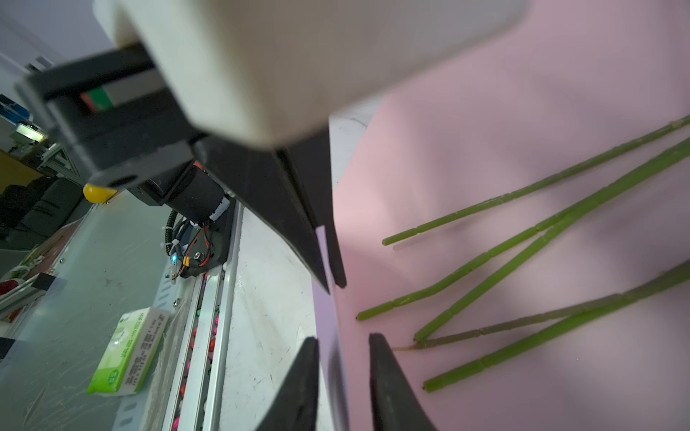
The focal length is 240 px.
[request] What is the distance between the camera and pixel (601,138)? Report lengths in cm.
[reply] 18.2
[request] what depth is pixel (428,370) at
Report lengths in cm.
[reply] 15.2
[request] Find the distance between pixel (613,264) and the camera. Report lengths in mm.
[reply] 140
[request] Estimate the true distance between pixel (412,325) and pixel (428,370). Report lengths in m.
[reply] 0.026
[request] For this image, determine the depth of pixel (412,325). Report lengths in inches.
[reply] 6.7
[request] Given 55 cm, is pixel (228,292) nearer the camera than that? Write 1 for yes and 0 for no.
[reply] 1
